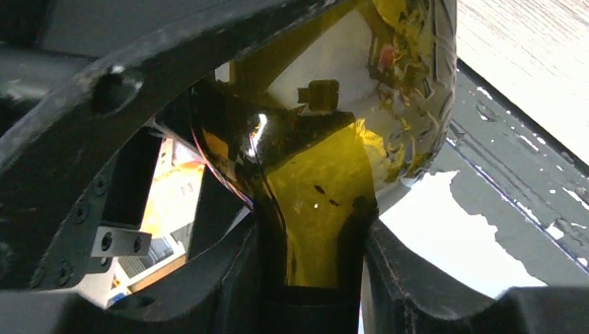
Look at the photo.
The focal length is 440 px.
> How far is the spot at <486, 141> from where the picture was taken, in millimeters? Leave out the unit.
353
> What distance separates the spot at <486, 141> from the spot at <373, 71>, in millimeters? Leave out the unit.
282
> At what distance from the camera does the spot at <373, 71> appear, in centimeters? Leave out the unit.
10.8
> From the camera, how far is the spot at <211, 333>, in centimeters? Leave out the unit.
7.5
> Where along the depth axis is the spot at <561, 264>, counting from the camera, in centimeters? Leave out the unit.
34.4
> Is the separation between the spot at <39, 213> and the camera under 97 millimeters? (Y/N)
Y
